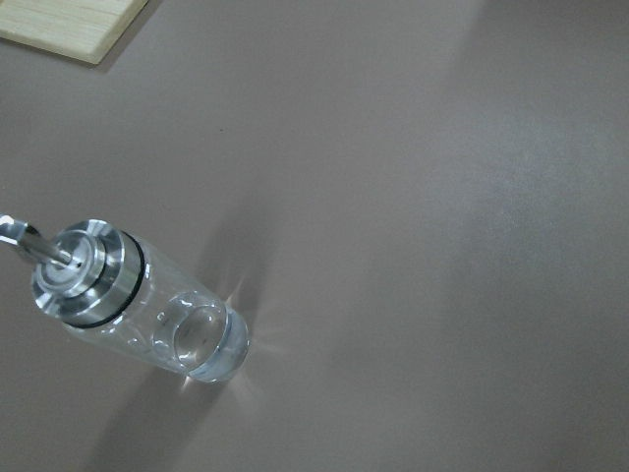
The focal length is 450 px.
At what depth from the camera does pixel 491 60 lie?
0.42 meters

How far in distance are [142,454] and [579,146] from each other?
0.42m

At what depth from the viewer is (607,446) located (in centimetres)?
28.5

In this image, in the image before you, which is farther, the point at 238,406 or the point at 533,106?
the point at 533,106

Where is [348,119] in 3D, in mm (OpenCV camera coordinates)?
(31, -109, 429)

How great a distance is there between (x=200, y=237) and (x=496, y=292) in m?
0.25

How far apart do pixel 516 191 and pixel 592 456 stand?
0.635 feet

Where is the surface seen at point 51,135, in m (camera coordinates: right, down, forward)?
(-0.293, -0.110, 0.504)

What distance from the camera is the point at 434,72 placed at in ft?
1.42

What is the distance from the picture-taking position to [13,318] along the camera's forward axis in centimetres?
41.4

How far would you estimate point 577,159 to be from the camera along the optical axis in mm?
367

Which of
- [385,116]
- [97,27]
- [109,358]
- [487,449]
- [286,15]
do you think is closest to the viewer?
[487,449]

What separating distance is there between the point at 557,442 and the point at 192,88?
45.5cm

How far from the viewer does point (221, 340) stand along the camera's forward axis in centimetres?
31.7

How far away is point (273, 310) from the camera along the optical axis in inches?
14.45

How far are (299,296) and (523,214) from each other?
18.9cm

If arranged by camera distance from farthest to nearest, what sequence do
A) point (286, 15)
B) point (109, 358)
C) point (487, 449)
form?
1. point (286, 15)
2. point (109, 358)
3. point (487, 449)

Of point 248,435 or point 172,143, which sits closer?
point 248,435

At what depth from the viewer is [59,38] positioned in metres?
0.55

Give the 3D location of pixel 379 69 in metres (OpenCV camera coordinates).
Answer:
(0.063, -0.163, 0.447)

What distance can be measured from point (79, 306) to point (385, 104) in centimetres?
31.9

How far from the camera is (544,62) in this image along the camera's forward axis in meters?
0.41

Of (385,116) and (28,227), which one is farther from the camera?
(385,116)
